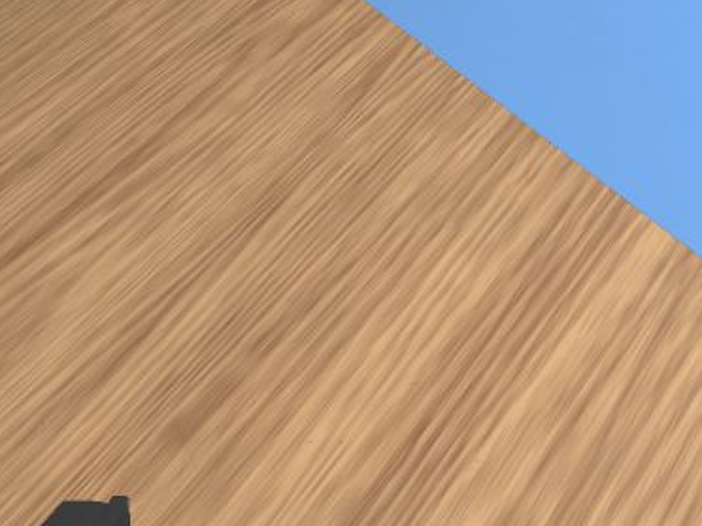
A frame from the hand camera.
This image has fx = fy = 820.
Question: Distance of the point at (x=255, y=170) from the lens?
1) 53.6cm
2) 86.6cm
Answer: 1

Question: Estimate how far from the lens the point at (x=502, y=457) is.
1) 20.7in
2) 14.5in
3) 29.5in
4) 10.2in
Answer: 2

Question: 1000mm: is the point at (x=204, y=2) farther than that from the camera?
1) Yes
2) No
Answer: 2

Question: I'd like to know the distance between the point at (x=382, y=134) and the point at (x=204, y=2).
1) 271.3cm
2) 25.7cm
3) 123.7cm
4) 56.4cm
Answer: 2

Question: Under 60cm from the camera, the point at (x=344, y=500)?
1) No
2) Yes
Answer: 2

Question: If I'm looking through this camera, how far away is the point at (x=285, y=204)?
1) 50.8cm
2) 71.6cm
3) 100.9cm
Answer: 1

